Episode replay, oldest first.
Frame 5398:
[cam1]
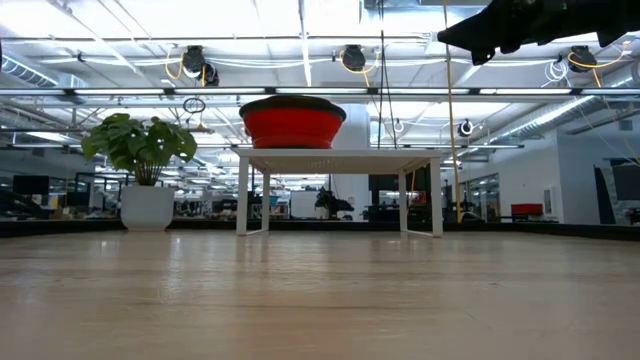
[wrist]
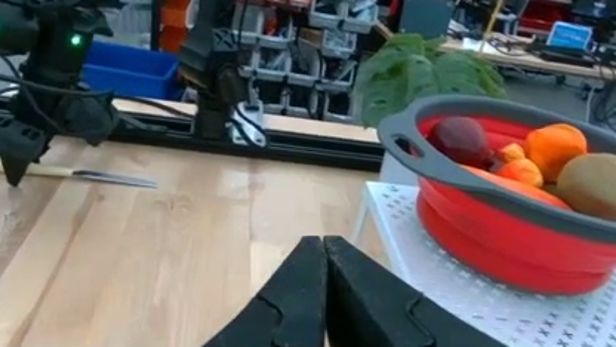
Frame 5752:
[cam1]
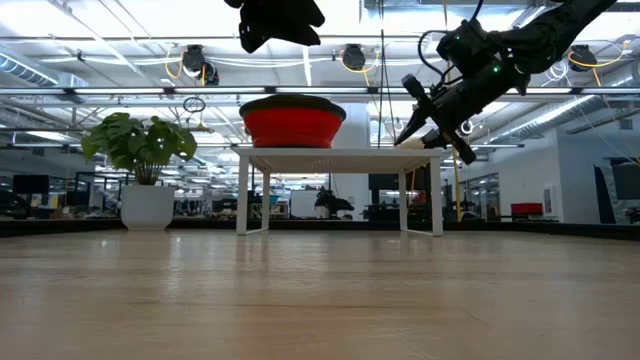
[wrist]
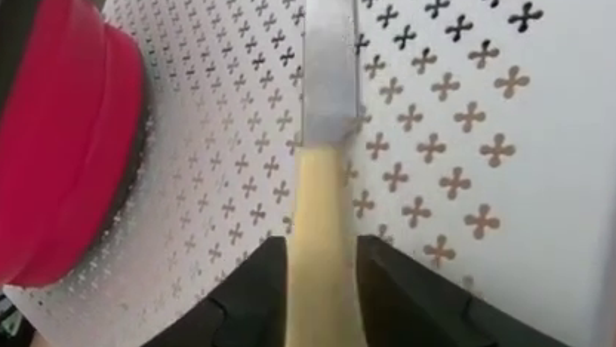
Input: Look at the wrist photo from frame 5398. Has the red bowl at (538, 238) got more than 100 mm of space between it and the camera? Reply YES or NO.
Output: YES
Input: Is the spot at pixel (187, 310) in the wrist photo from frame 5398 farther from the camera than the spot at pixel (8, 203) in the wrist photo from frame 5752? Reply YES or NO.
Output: YES
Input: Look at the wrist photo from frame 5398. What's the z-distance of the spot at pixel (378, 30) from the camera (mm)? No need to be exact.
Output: about 2259 mm
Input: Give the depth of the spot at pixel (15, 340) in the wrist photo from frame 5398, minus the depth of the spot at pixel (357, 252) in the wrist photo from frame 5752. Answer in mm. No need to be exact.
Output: 255 mm
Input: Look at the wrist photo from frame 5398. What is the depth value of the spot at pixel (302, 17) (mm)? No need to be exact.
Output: about 2237 mm
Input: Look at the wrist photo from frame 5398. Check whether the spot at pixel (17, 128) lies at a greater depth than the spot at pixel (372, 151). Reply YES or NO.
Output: NO
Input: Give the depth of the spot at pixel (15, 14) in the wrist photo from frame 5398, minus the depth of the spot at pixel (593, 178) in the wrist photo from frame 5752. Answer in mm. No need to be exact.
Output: 347 mm
